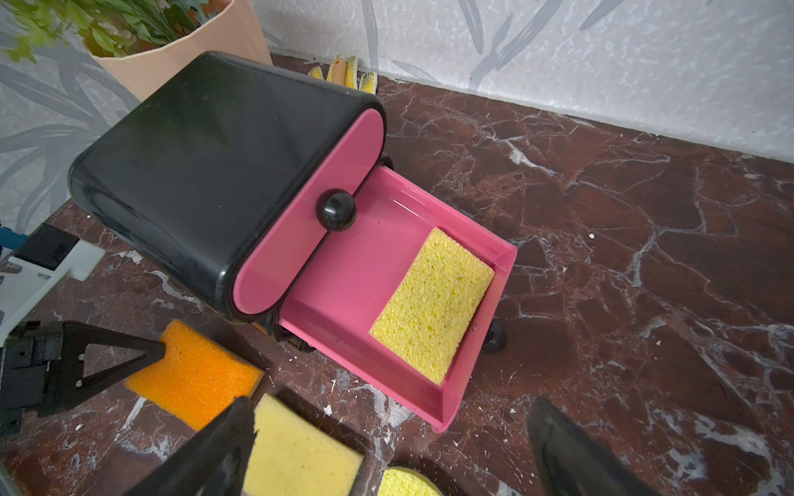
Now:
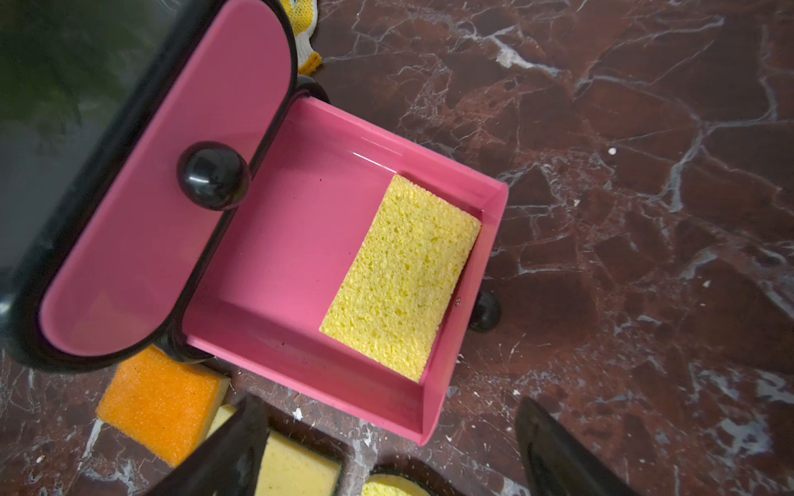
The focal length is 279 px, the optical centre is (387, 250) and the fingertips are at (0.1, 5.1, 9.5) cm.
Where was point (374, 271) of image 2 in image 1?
[414, 294]
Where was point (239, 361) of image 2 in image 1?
[313, 342]
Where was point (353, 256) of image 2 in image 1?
[399, 281]
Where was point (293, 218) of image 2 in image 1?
[356, 246]
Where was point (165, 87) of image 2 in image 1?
[325, 156]
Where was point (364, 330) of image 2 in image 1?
[403, 338]
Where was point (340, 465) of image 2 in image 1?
[363, 457]
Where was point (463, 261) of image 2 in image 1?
[479, 298]
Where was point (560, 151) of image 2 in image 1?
[553, 229]
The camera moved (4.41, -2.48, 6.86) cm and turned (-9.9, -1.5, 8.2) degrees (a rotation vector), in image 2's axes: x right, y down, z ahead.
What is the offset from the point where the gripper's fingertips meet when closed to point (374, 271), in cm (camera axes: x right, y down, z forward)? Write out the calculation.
Match in image 1: (414, 294)
Lens distortion: small
Without the rotation = (414, 294) rotated by (9.9, 1.5, -8.2) degrees = (424, 241)
Parallax in x = 424 − 374 = 50 px
Pixels from centre = 424 − 387 = 37 px
Depth = (focal length × move right − pixels from centre × move ahead) / parallax = (279 × 4.41 − 37 × 6.86) / 50 = (1230.39 − 253.82) / 50 = 976.57 / 50 = 19.5 cm
Right of the camera = (x − centre x) × depth / focal length = (374 − 387) × 19.5 / 279 = -0.9 cm
Down from the camera = (y − centre y) × depth / focal length = (271 − 250) × 19.5 / 279 = 1.5 cm
From the fingertips = (right, down, depth) − fingertips = (-0.9, 1.5, 19.5) − (0.1, 5.1, 9.5) = (-1.0, -3.6, 10.0) cm
Between the fingers? no
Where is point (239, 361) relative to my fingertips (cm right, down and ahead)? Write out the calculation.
Match in image 1: (313, 342)
Lens distortion: small
Without the rotation = (313, 342) rotated by (9.9, 1.5, -8.2) degrees = (334, 299)
Parallax in x = 334 − 239 = 95 px
Pixels from centre = 334 − 387 = -53 px
Depth = (focal length × move right − pixels from centre × move ahead) / parallax = (279 × 4.41 − (-53) × 6.86) / 95 = (1230.39 − (-363.58)) / 95 = 1593.97 / 95 = 16.8 cm
Right of the camera ≈ -9.0 cm
Down from the camera ≈ 6.2 cm
From the fingertips = (right, down, depth) − fingertips = (-9.0, 6.2, 16.8) − (0.1, 5.1, 9.5) = (-9.1, 1.1, 7.3) cm
Between the fingers? no
